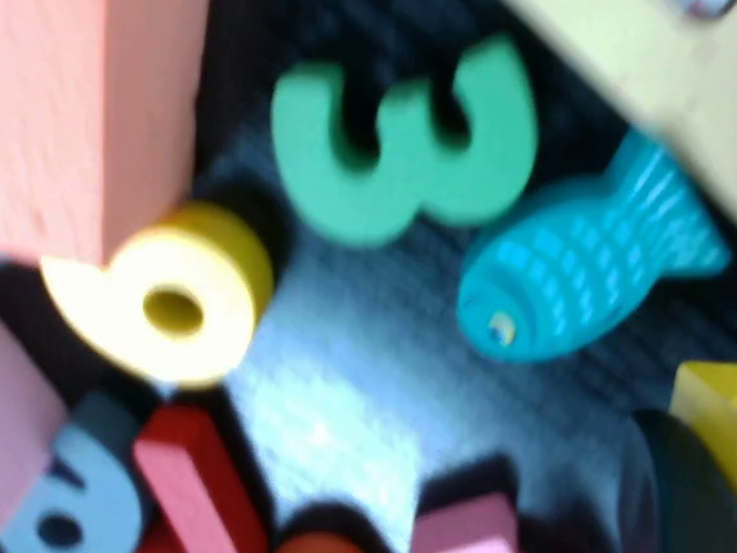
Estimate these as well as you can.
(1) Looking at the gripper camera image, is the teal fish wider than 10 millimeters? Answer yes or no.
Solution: Yes
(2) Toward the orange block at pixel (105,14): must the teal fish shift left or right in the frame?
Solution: Left
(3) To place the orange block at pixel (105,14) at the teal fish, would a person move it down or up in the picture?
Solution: Down
